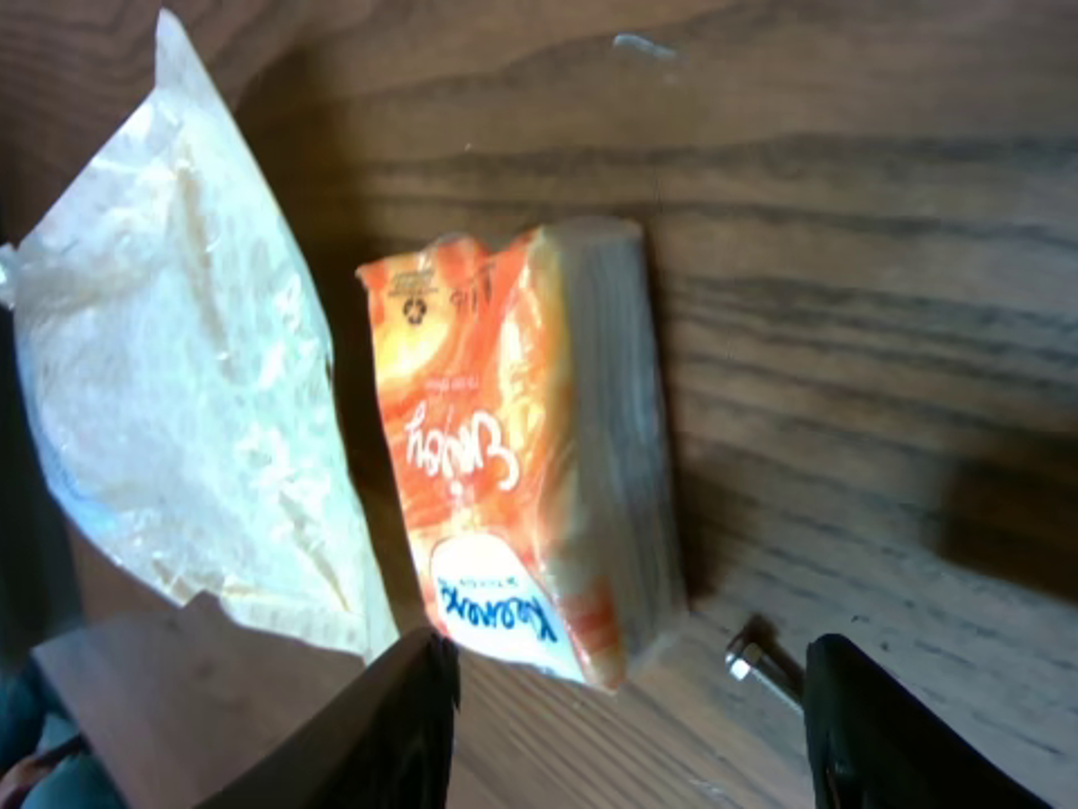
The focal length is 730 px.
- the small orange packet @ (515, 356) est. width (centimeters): 5.1
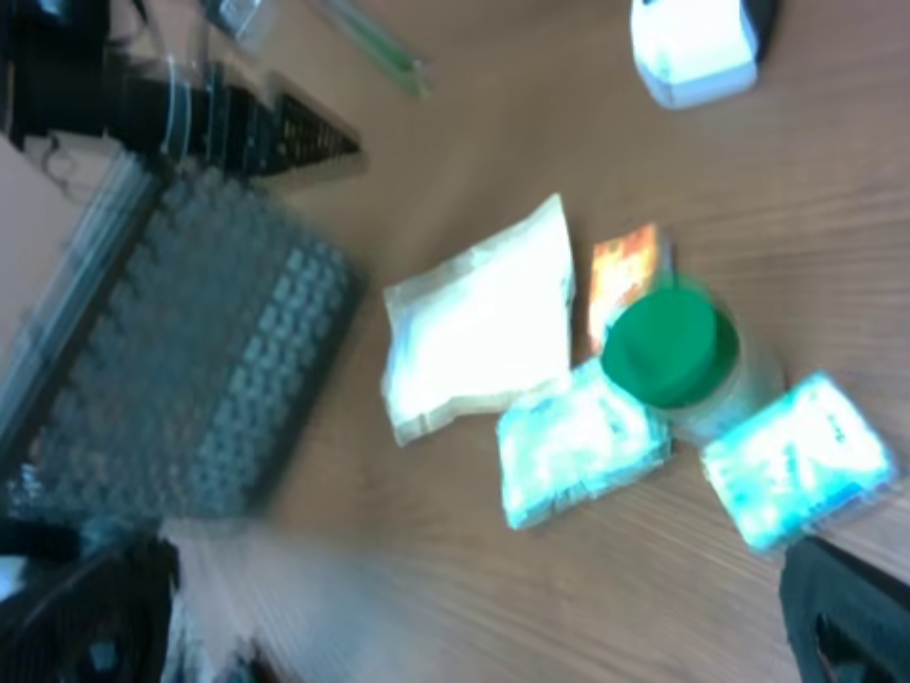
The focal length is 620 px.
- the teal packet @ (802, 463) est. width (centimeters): 7.6
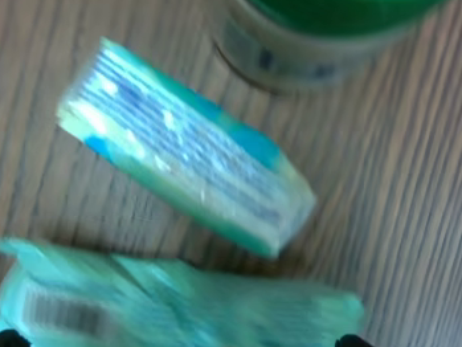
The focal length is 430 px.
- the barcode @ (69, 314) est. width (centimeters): 1.1
